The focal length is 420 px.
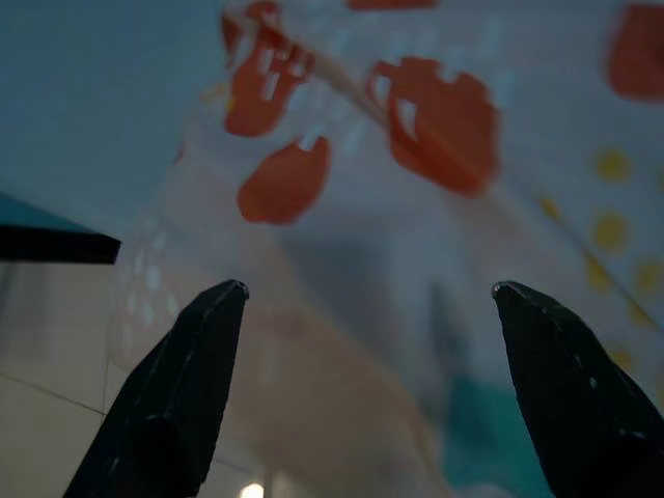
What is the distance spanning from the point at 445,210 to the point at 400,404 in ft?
0.24

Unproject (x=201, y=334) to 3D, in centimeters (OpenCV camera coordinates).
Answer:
(-2.6, 1.7, 8.1)

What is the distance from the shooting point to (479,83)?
168 millimetres

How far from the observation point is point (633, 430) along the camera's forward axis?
6.6cm

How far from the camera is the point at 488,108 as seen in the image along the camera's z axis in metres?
0.16

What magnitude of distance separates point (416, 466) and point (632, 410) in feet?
0.33

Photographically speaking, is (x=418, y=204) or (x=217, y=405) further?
(x=418, y=204)

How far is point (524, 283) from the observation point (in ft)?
0.49

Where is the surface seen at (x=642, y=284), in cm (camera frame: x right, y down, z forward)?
(10.9, 1.4, 14.9)

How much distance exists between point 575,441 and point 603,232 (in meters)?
0.10

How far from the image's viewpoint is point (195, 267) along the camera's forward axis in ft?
0.60

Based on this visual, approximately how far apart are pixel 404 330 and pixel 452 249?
0.03 meters

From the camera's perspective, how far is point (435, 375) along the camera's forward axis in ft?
0.49

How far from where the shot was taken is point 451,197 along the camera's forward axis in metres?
0.16

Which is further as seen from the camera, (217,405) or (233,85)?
(233,85)

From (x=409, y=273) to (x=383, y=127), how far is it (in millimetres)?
65

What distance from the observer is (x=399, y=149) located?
17.3 cm

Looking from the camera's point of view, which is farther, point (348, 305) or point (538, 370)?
point (348, 305)

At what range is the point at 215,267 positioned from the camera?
181mm

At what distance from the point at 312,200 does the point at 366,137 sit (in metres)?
0.04

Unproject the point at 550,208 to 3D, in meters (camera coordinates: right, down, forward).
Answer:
(0.078, -0.014, 0.153)
